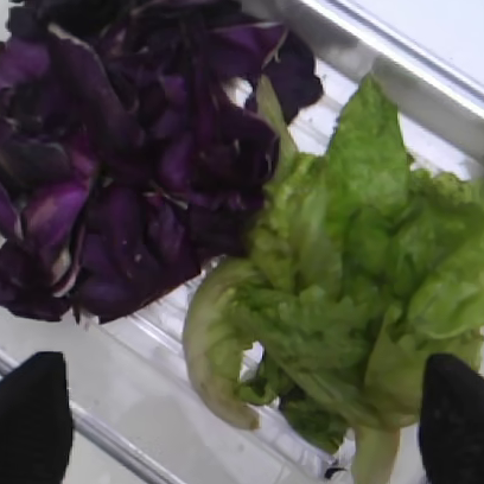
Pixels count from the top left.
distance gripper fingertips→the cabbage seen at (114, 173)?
96mm
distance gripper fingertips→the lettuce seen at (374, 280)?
64mm
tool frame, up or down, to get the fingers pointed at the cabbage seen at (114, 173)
up
